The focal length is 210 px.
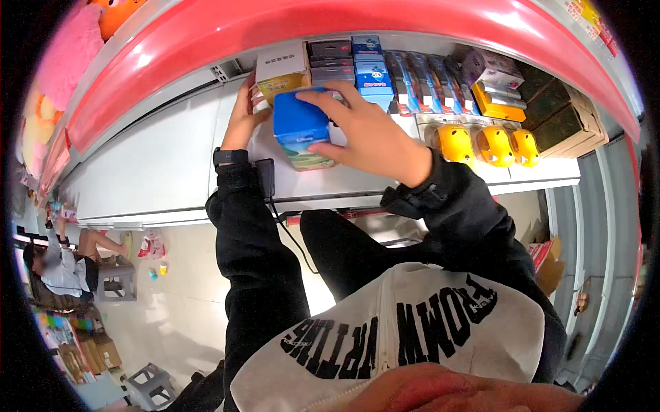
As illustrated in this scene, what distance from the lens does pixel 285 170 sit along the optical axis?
39.5cm

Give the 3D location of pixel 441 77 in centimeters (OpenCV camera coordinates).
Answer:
(26.4, -29.8, 41.2)

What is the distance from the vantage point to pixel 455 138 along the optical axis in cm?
32.9

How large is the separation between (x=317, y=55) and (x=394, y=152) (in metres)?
0.255

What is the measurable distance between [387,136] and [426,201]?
9.8cm

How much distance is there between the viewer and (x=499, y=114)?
0.379 meters

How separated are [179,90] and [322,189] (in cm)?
45.7

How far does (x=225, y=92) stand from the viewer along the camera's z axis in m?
0.436

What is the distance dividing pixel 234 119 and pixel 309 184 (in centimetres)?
18.6

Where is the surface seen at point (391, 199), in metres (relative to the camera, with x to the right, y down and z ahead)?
(0.077, 0.003, 0.283)

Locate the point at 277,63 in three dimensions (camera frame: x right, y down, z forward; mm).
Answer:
(-94, -222, 291)

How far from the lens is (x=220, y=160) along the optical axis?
0.335 meters

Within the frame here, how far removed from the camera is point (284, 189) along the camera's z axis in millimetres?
391

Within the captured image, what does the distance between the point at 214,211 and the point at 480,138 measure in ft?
1.809

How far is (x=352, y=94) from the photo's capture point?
233 millimetres

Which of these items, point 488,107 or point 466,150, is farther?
point 488,107

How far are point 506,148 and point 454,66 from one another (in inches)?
10.34

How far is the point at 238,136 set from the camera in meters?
0.329

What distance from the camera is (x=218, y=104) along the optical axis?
0.430 m
